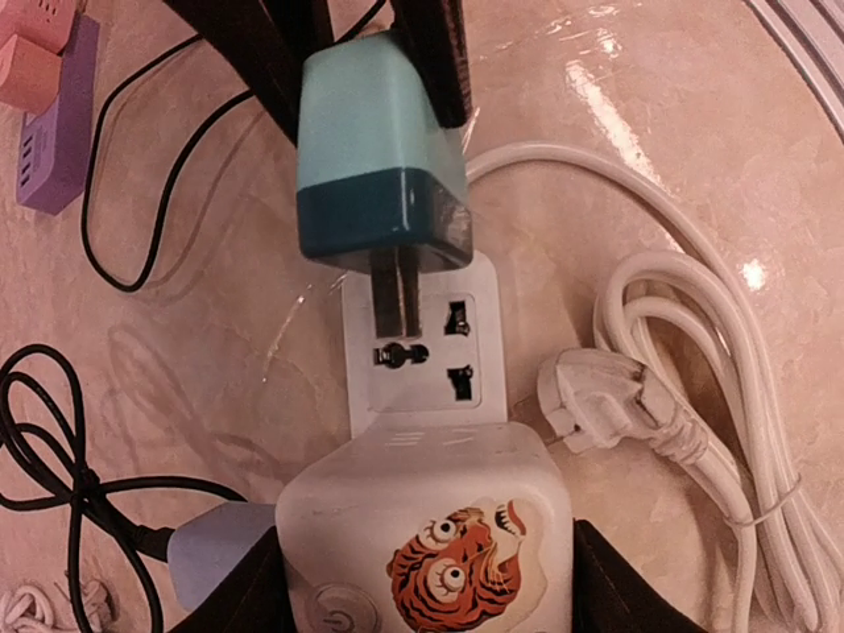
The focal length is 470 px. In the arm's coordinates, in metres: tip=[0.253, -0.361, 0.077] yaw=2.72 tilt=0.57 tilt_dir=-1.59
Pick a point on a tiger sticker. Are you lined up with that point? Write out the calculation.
Tiger sticker: at (467, 574)
Where the gripper would land: (429, 548)
Gap right in the picture ~ 0.011 m
Gap up in the picture ~ 0.004 m
Picture right, in the arm's axes = (cos(yaw), sin(yaw)) = (cos(2.72), sin(2.72)) = (-0.912, 0.409)
Picture up, in the arm's axes = (-sin(yaw), cos(yaw)) = (-0.409, -0.912)
Move = gap right * picture right + gap up * picture up = 0.011 * (-0.912, 0.409) + 0.004 * (-0.409, -0.912) = (-0.012, 0.001) m
New position = tip + move = (0.253, -0.361) + (-0.012, 0.001) = (0.241, -0.360) m
Length of the move = sqrt((-0.012)**2 + 0.001**2) = 0.012 m
Lined up (within 0.02 m)? 0.012 < 0.02, so yes
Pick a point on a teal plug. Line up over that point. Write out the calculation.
Teal plug: at (383, 198)
Where the gripper would land: (429, 548)
Gap right in the picture ~ -0.001 m
Gap up in the picture ~ 0.070 m
Picture right, in the arm's axes = (cos(yaw), sin(yaw)) = (cos(2.72), sin(2.72)) = (-0.912, 0.409)
Picture up, in the arm's axes = (-sin(yaw), cos(yaw)) = (-0.409, -0.912)
Move = gap right * picture right + gap up * picture up = -0.001 * (-0.912, 0.409) + 0.070 * (-0.409, -0.912) = (-0.028, -0.064) m
New position = tip + move = (0.253, -0.361) + (-0.028, -0.064) = (0.225, -0.425) m
Length of the move = sqrt((-0.028)**2 + (-0.064)**2) = 0.070 m
Lined up before the move (within 0.02 m)? 0.070 >= 0.02, so no
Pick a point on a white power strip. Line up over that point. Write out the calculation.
White power strip: at (458, 385)
Where the gripper would land: (429, 548)
Gap right in the picture ~ -0.001 m
Gap up in the picture ~ 0.034 m
Picture right, in the arm's axes = (cos(yaw), sin(yaw)) = (cos(2.72), sin(2.72)) = (-0.912, 0.409)
Picture up, in the arm's axes = (-sin(yaw), cos(yaw)) = (-0.409, -0.912)
Move = gap right * picture right + gap up * picture up = -0.001 * (-0.912, 0.409) + 0.034 * (-0.409, -0.912) = (-0.013, -0.031) m
New position = tip + move = (0.253, -0.361) + (-0.013, -0.031) = (0.240, -0.392) m
Length of the move = sqrt((-0.013)**2 + (-0.031)**2) = 0.034 m
Lined up before the move (within 0.02 m)? 0.034 >= 0.02, so no
